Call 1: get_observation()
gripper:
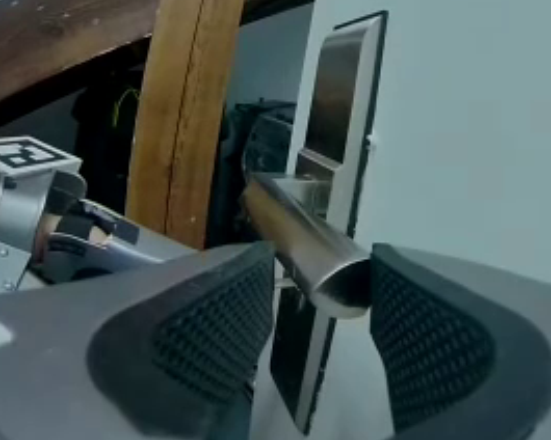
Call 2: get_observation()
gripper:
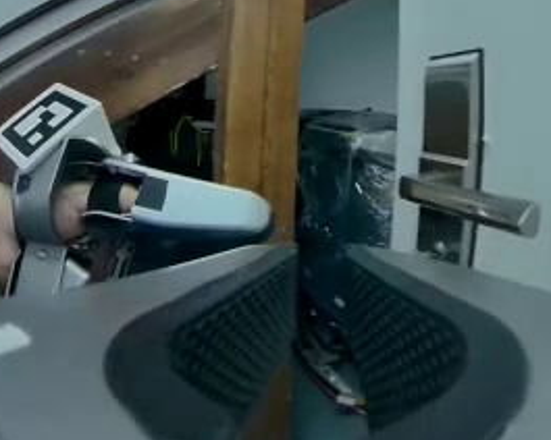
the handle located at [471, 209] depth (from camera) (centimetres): 19.1
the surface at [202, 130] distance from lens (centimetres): 112.6
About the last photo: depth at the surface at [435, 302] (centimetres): 7.7
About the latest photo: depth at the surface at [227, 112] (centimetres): 59.4
